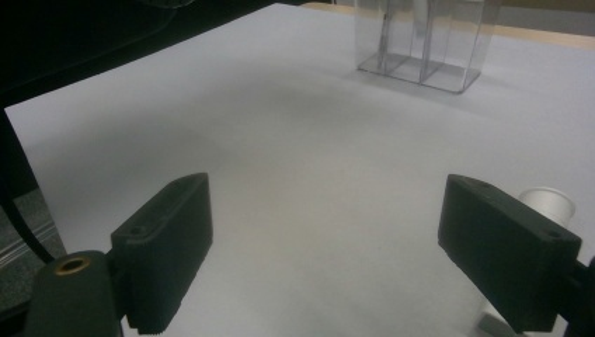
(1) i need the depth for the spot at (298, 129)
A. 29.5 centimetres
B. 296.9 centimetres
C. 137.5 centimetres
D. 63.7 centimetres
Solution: A. 29.5 centimetres
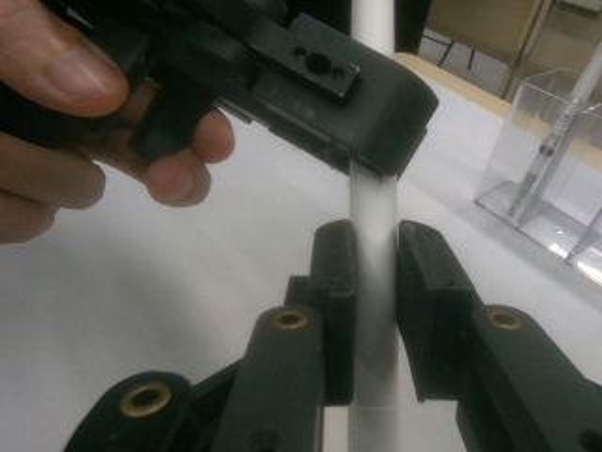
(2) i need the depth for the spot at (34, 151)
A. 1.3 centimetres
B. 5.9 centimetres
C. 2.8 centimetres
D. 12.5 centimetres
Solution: D. 12.5 centimetres
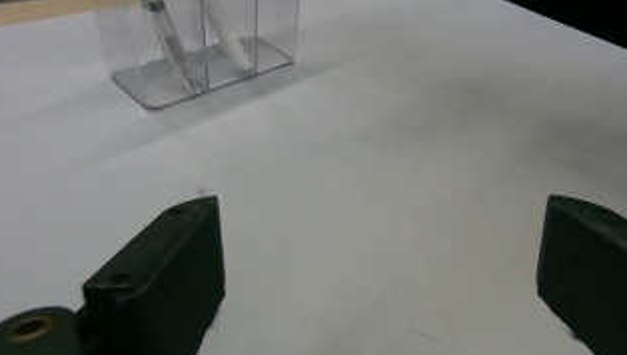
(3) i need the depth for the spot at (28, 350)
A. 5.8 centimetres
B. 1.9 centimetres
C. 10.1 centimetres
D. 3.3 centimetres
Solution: A. 5.8 centimetres
